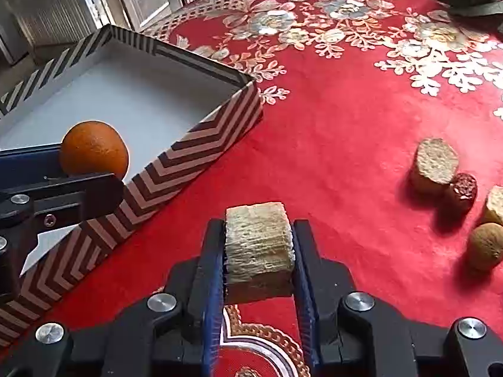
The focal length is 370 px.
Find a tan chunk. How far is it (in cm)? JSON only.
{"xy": [259, 246], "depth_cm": 10.1}
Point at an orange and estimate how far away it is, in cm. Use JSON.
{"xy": [93, 146], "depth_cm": 14.8}
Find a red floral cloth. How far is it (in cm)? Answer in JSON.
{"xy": [362, 68], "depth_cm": 29.6}
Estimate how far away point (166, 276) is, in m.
0.20
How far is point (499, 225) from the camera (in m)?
0.16
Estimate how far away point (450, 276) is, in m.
0.17
